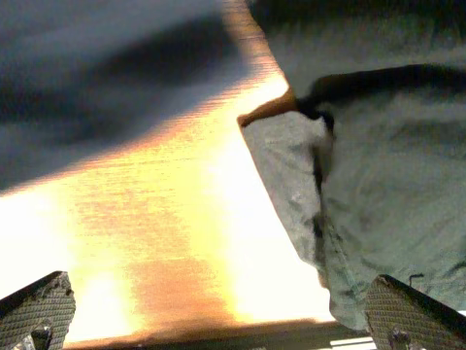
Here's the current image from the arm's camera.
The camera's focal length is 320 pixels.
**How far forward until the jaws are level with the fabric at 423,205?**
Estimated 0.135 metres.

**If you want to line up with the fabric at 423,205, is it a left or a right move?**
right

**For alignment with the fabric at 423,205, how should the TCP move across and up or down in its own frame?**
It's 0.154 metres to the right and 0.049 metres down.

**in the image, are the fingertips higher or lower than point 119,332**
The fingertips are higher in the image.

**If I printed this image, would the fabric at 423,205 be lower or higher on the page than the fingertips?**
The fabric at 423,205 is higher in the image.

